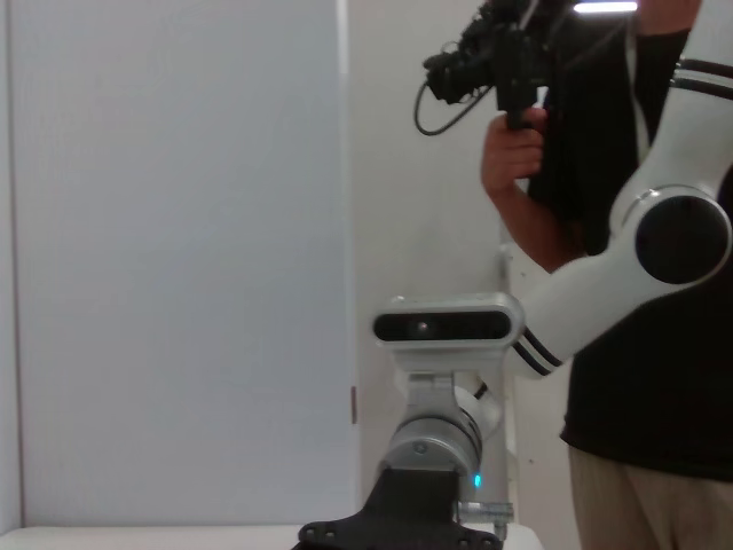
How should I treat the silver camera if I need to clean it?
Gently, without scratching the lenses
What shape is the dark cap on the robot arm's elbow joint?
Round, like a disc
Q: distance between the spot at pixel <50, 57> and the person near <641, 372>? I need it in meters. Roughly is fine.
The distance is about 0.77 m.
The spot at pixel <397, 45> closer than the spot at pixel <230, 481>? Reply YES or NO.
NO.
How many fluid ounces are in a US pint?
There are 16 US fluid ounces in a US pint.
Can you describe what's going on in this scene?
Someone in a dark top and tan trousers is standing on the right, gripping a black device with a cable. In front of them is a white robot arm with a silver camera mounted near its end. A plain pale panel fills most of the left side.
